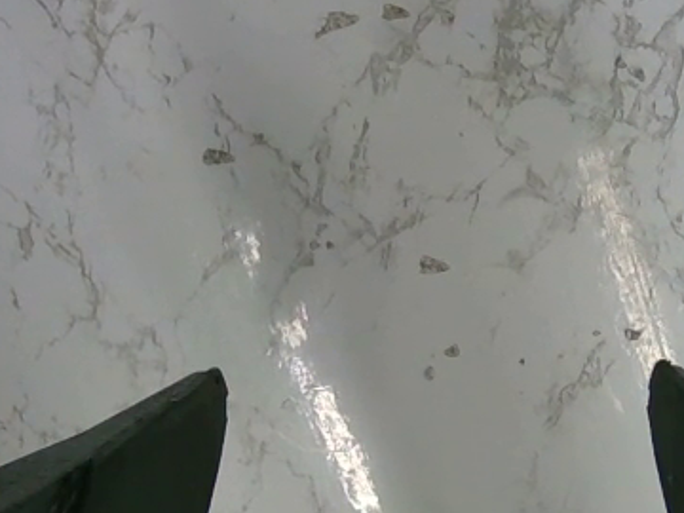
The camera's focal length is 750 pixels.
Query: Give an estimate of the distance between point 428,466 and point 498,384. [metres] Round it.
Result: Straight line: 0.04 m.
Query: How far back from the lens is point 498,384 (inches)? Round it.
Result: The camera is 11 in from point 498,384.
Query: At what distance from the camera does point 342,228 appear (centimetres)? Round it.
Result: About 27 cm from the camera.
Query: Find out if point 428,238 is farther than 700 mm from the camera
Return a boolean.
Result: False
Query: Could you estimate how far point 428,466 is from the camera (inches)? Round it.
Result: 11 in from the camera.
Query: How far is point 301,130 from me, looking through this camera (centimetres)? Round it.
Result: It's roughly 27 cm from the lens.
